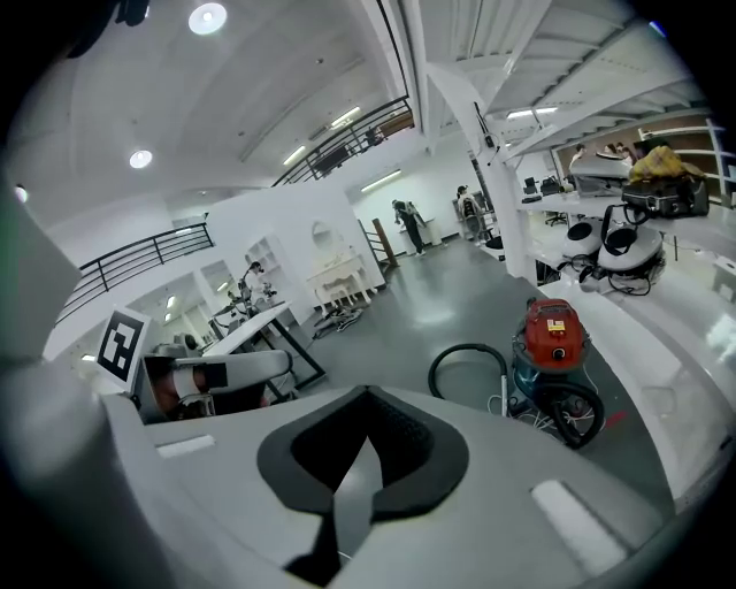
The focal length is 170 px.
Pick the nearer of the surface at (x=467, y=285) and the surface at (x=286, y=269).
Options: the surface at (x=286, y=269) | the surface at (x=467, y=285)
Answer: the surface at (x=467, y=285)
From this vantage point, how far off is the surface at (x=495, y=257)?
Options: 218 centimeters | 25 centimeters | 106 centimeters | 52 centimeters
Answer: 218 centimeters
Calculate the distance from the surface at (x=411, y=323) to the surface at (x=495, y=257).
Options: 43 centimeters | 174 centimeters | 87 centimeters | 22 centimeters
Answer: 174 centimeters
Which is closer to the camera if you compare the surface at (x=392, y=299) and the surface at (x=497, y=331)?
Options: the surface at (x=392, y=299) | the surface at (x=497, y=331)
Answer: the surface at (x=497, y=331)
